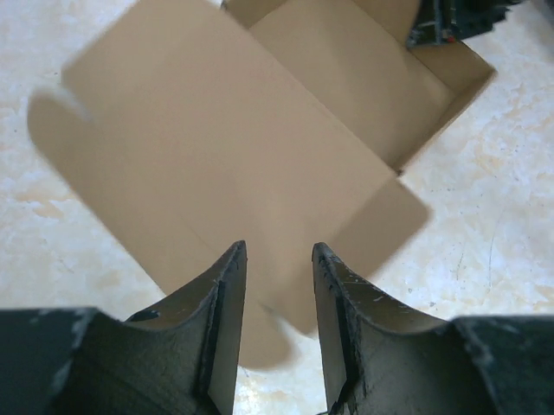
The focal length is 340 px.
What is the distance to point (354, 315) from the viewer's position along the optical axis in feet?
0.245

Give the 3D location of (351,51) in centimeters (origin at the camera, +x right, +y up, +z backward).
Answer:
(8.7, 19.6, -42.0)

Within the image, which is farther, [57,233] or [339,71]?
[339,71]

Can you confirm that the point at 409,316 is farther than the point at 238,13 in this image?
No

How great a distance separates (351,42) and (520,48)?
266 mm

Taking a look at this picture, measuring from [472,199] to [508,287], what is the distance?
4.24 inches

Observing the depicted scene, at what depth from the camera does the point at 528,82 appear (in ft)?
1.535

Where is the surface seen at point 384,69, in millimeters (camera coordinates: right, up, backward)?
(129, 173, -420)

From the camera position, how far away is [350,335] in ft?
0.241

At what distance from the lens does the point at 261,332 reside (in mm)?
327

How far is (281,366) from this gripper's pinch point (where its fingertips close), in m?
0.219

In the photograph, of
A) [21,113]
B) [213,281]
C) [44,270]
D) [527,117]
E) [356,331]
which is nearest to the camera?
[356,331]

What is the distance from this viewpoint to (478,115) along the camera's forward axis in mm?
439

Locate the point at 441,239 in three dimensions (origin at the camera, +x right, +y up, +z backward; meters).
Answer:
(0.182, -0.036, -0.383)

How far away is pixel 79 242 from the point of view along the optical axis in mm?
325

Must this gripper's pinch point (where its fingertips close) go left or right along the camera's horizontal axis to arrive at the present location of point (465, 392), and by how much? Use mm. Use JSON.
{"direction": "right", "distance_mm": 18}

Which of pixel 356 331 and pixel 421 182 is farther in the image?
pixel 421 182

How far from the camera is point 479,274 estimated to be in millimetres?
379

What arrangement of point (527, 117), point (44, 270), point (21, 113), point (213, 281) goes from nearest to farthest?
point (213, 281)
point (44, 270)
point (21, 113)
point (527, 117)

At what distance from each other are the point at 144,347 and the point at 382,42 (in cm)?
46.7

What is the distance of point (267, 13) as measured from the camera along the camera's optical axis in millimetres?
416

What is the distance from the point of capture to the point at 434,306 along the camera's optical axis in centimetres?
36.2

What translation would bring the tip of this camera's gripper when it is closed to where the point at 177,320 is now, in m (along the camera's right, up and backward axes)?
(-0.023, -0.004, 0.080)

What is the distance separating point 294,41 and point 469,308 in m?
0.371

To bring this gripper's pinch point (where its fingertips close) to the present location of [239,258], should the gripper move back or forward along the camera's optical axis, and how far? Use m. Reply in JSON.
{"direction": "back", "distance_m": 0.019}

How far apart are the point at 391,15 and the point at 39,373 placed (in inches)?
18.99

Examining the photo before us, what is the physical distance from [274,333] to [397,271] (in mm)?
148
